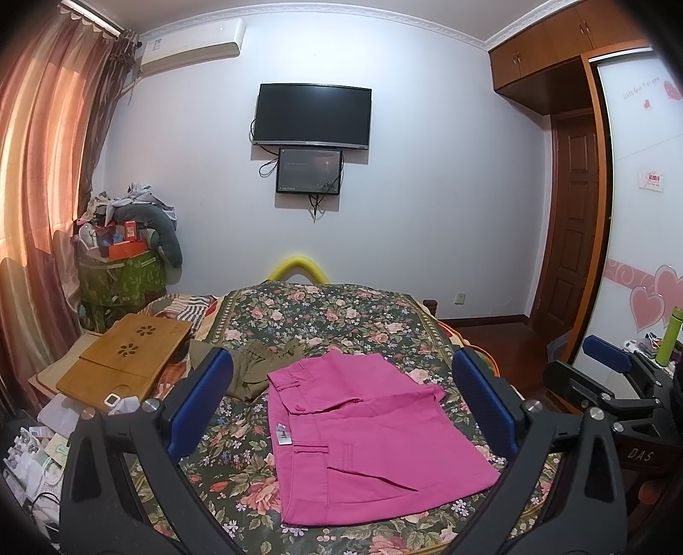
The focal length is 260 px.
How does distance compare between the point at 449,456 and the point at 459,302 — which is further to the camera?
the point at 459,302

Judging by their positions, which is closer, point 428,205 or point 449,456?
point 449,456

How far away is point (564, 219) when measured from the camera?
1.587m

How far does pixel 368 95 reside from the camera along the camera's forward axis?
139.5 cm

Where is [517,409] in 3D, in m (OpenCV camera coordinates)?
(0.058, 0.044, 0.064)

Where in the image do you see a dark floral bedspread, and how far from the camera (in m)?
(342,316), 0.915 m

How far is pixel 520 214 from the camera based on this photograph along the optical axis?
6.015ft

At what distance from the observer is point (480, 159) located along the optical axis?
5.454 feet

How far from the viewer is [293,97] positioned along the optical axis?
1349 millimetres

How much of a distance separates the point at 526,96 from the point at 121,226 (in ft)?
10.310

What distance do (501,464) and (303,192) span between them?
1583 mm

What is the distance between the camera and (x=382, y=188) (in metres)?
1.657

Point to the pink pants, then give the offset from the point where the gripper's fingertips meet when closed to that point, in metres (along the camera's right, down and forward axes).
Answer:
[363, 436], offset (0.031, 0.203, 0.206)

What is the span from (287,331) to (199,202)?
4.106 feet

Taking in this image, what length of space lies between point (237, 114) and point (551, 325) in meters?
2.968

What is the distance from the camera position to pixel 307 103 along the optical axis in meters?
1.374

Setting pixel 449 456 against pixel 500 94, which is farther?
pixel 500 94

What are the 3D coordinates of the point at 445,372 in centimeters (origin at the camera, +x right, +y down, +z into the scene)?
(24.7, 23.3, 56.6)

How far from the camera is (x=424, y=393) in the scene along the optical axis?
18.21 inches
